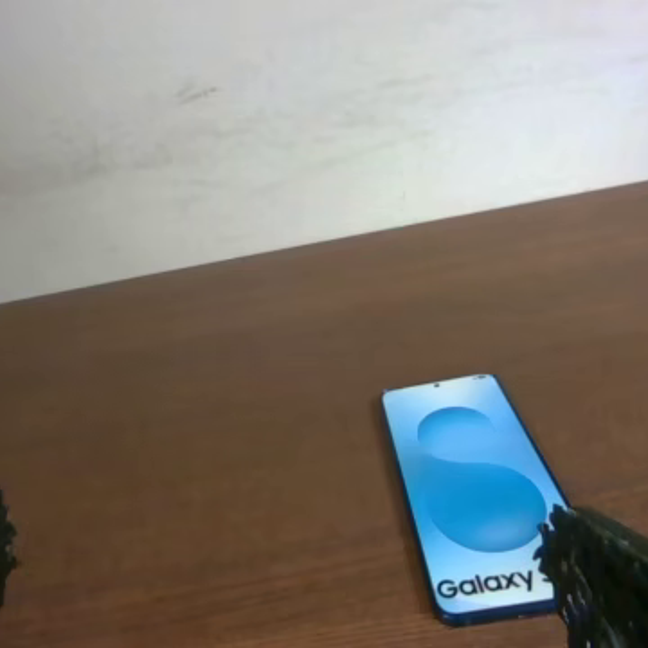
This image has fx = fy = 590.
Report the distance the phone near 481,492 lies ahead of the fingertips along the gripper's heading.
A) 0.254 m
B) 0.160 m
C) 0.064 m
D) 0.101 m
B)
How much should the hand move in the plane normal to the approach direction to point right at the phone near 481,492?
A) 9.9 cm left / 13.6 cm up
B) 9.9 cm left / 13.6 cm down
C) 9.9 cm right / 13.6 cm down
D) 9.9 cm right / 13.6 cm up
C)
